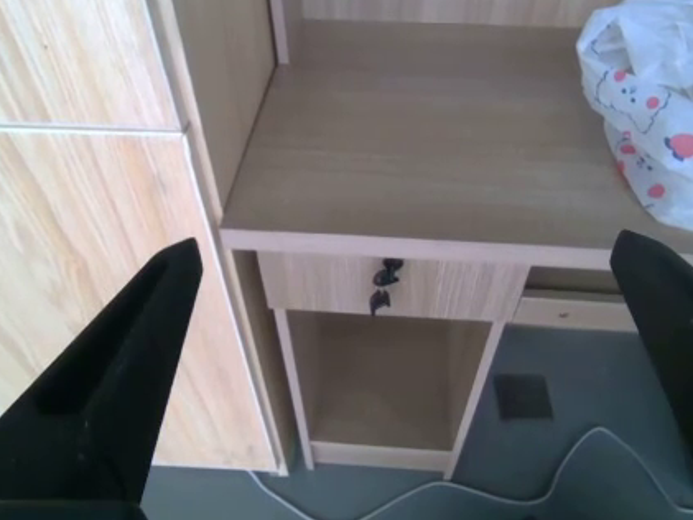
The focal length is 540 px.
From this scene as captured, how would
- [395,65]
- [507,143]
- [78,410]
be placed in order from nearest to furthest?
[78,410] < [507,143] < [395,65]

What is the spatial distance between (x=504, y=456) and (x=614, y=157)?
27.29 inches

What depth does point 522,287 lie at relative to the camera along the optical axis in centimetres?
58.3

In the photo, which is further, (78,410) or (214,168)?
(214,168)

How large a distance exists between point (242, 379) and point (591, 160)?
529 millimetres

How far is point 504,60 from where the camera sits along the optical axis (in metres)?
0.744

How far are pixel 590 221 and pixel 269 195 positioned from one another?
33.4 cm

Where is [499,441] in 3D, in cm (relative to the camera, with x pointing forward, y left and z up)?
(107.5, -31.6, -37.5)

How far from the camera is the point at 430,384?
41.21 inches

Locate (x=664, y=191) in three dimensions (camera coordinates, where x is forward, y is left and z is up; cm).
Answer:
(52.9, -32.1, 6.8)

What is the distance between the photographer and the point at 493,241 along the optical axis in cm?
52.5

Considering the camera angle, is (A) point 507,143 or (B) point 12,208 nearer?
(B) point 12,208

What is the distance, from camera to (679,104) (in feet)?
1.633

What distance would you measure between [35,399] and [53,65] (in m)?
0.422

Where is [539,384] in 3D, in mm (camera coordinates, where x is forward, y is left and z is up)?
(1132, -418, -270)

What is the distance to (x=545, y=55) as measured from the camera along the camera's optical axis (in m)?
0.750

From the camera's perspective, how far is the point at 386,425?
3.278 feet

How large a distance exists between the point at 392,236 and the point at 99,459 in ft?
1.506

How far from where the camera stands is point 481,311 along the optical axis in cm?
62.0

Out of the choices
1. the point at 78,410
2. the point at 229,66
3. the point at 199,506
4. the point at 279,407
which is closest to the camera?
the point at 78,410

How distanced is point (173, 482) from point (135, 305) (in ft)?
3.589

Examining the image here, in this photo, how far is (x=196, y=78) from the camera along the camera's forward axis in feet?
1.492
